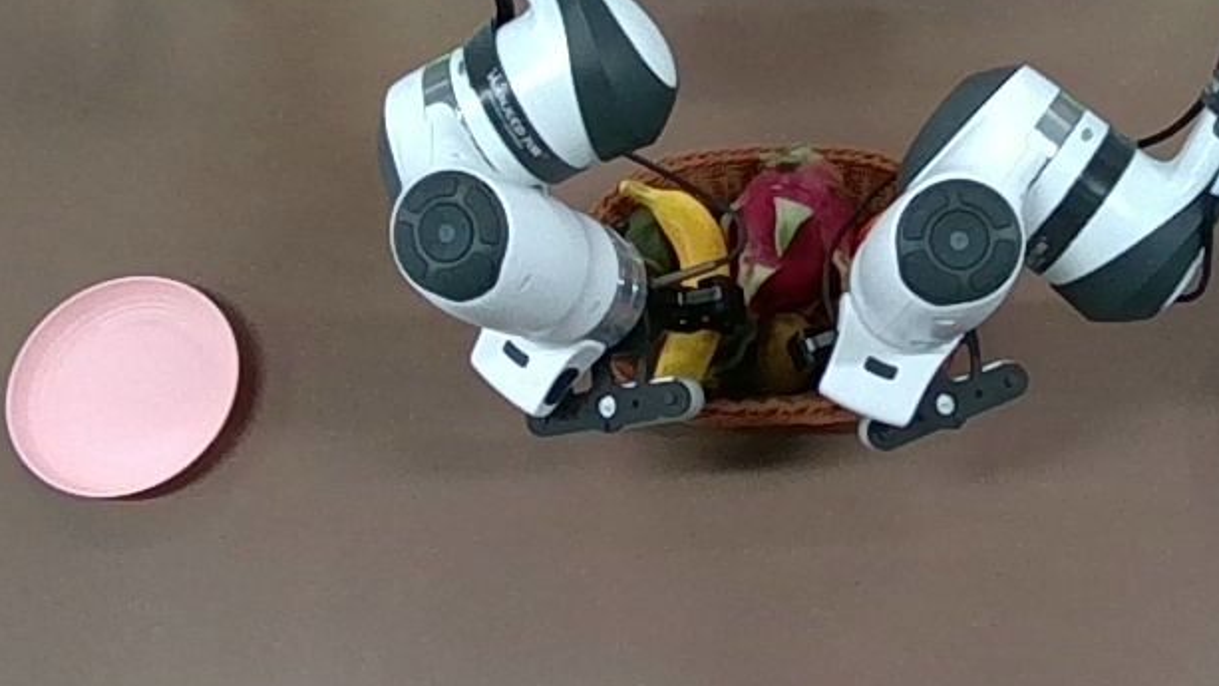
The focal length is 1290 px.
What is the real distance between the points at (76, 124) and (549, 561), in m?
0.63
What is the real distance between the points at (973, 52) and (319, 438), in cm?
69.6
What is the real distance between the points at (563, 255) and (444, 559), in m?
0.45
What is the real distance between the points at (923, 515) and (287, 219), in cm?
64.1
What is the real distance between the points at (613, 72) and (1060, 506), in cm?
56.2
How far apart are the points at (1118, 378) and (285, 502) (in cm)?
72.1
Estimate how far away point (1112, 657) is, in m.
1.04
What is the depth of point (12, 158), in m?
1.22
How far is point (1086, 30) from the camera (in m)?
1.25
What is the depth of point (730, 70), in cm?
123.6
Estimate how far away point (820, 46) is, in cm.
124.2
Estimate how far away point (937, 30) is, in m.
1.25
